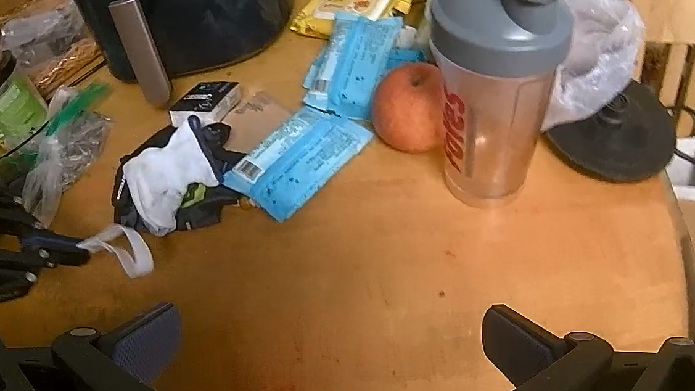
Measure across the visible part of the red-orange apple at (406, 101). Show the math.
True span: about 7.6 cm
Opposite edges: (405, 152), (408, 62)
Span in pixels = sqrt((408 - 405)^2 + (152 - 62)^2) = 90 px
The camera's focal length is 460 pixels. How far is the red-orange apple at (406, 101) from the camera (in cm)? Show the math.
Distance = focal length * true span / span in pixels = 460 * 7.6 / 90 = 38.8 cm
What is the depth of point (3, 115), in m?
0.46
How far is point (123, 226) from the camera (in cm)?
38.4
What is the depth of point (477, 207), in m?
0.36
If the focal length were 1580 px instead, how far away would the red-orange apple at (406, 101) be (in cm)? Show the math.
Distance = focal length * true span / span in pixels = 1580 * 7.6 / 90 = 133.4 cm
